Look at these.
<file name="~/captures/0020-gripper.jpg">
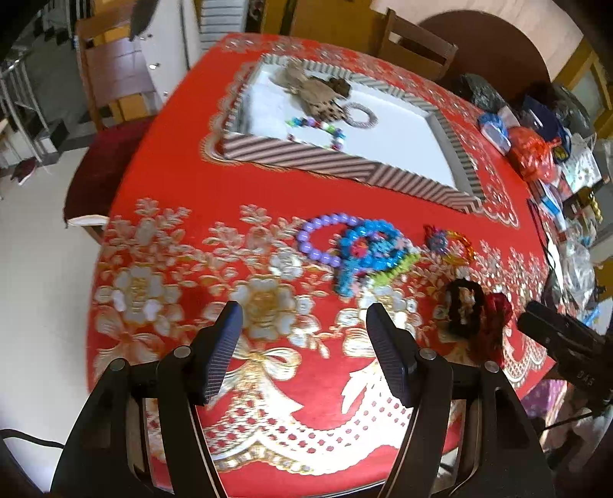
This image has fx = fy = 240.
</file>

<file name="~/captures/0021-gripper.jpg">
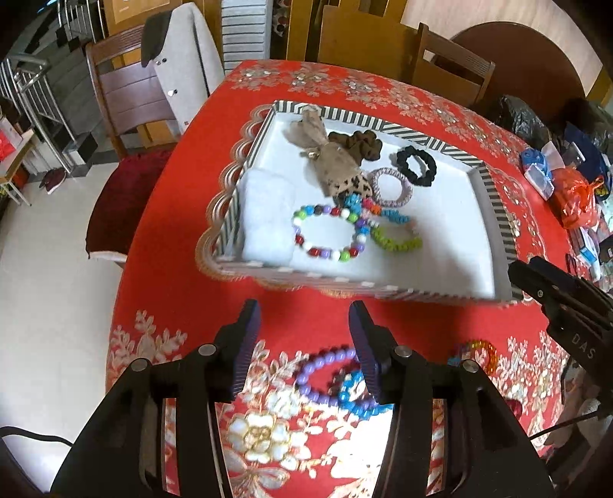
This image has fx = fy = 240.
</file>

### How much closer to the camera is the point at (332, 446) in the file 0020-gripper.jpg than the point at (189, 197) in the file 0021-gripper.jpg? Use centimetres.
9.2

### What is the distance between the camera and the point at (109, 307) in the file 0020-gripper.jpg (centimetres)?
13.9

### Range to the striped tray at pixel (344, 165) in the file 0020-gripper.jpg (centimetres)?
21.8

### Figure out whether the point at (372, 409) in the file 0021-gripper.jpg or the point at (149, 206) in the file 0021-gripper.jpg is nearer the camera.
point at (372, 409) in the file 0021-gripper.jpg

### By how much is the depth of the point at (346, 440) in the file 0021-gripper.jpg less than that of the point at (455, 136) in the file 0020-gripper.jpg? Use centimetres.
15.4

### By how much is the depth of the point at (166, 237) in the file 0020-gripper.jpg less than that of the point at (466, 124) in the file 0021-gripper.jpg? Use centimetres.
22.9

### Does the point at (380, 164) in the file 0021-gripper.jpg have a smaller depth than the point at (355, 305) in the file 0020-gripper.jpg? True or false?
False

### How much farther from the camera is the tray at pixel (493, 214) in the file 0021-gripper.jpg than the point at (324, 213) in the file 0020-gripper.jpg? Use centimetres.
3.3

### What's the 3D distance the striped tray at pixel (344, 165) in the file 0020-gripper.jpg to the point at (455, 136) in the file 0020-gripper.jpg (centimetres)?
25.5

